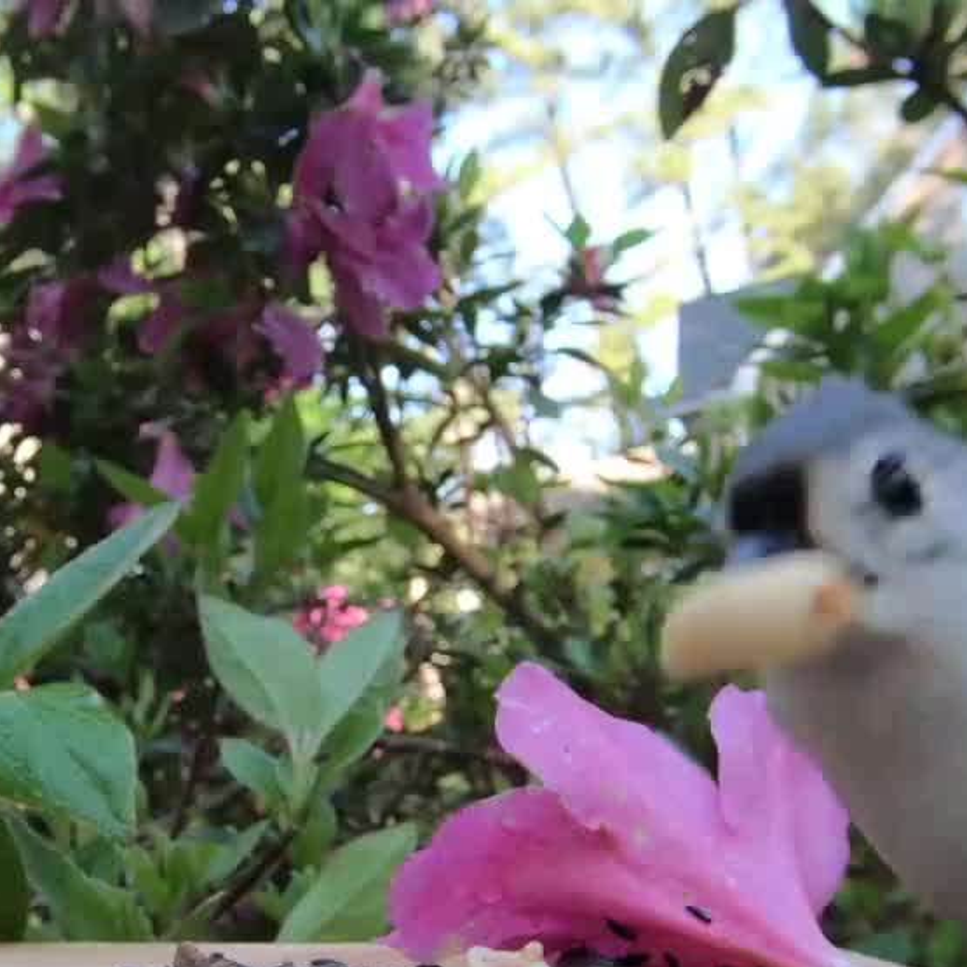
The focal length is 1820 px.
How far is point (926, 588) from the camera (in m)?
0.120
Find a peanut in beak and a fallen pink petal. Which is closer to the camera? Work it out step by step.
Peanut in beak: pixel (762, 617), depth ≈ 11.3 cm
Fallen pink petal: pixel (635, 847), depth ≈ 17.2 cm
Compare the depths: 11.3 < 17.2
Closer: peanut in beak
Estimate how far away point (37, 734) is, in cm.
16.6
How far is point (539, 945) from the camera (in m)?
0.184
